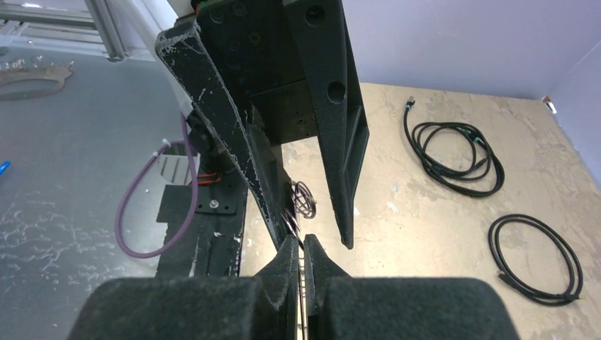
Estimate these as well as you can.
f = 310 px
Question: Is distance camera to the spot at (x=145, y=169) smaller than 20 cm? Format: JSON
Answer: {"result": false}

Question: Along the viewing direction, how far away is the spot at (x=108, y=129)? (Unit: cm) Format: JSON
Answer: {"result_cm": 54.2}

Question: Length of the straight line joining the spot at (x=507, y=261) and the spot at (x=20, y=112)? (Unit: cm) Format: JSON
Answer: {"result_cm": 87.5}

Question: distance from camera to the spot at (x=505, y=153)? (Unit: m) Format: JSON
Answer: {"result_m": 0.645}

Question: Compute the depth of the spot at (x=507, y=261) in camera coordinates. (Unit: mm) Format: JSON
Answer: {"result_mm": 502}

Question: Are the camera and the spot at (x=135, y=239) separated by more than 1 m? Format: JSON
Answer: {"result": false}

